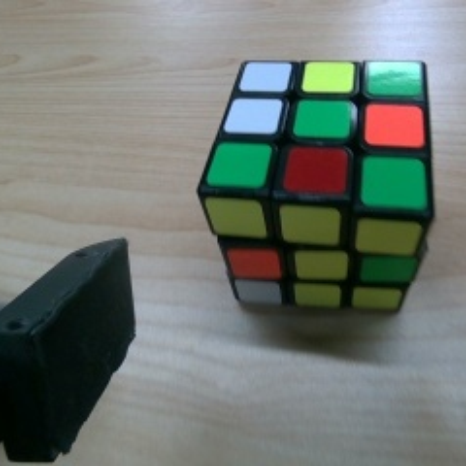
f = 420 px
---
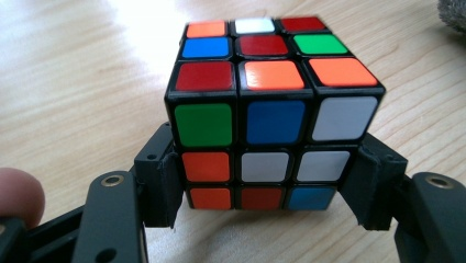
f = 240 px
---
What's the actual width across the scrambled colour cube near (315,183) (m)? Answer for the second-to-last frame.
0.058 m
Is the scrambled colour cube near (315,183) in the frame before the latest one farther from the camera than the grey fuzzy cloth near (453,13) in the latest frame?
no
